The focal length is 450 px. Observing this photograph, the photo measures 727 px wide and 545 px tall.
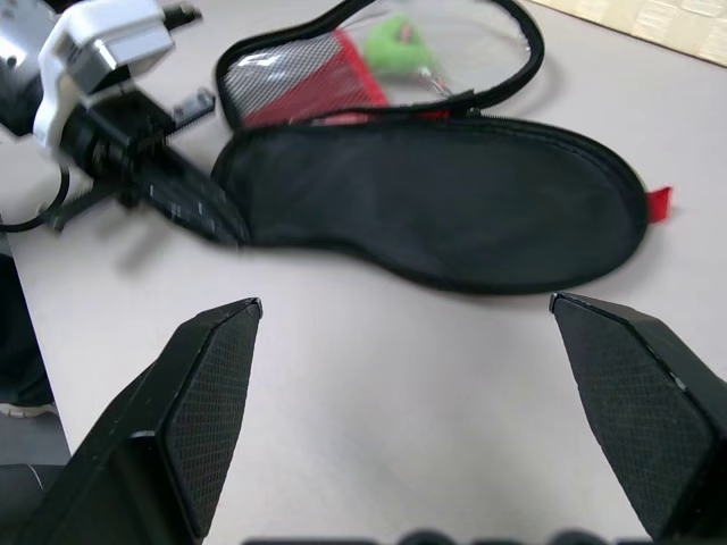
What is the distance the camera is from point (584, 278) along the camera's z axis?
0.763ft

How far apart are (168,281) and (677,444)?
0.808ft

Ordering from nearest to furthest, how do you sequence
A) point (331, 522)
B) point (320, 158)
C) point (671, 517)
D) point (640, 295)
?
point (671, 517)
point (331, 522)
point (640, 295)
point (320, 158)

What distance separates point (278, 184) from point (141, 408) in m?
0.248

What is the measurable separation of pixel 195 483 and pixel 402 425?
14.0 centimetres

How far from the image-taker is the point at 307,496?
18.0 cm

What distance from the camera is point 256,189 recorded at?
29.5 cm

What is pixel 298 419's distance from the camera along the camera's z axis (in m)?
0.199

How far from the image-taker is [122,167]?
245 mm

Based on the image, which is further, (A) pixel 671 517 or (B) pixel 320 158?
(B) pixel 320 158

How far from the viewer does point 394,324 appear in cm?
22.7

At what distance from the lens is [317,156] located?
31.5cm

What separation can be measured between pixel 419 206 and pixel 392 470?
0.156 meters

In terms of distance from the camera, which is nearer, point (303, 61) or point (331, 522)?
point (331, 522)

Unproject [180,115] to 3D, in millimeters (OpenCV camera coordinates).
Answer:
(-106, -94, 266)

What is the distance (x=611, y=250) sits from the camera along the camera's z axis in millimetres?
241

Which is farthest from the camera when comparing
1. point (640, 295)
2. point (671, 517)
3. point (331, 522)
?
point (640, 295)

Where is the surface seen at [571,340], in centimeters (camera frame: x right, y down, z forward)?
(4.7, 1.5, 9.6)

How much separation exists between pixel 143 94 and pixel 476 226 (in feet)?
0.665

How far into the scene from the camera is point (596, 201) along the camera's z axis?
0.266 metres

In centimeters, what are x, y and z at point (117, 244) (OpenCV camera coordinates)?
(-14.8, -1.7, 27.4)

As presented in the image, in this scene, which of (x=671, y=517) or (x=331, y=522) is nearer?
(x=671, y=517)

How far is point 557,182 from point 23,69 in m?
0.303
